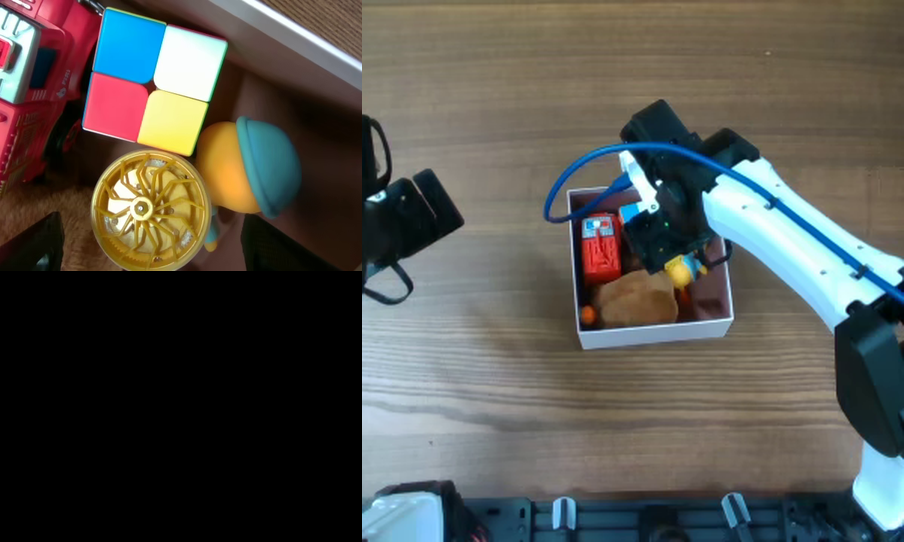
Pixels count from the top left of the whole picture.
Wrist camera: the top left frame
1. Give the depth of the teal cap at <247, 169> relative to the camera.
Around 115 mm
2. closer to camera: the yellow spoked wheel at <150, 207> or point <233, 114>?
The yellow spoked wheel at <150, 207>
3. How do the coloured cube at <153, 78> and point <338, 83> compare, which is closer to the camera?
Point <338, 83>
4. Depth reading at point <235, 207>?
Around 127 mm
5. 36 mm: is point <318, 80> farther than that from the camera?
Yes
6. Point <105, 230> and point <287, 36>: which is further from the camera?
Point <105, 230>
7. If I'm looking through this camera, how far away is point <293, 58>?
Around 76 mm
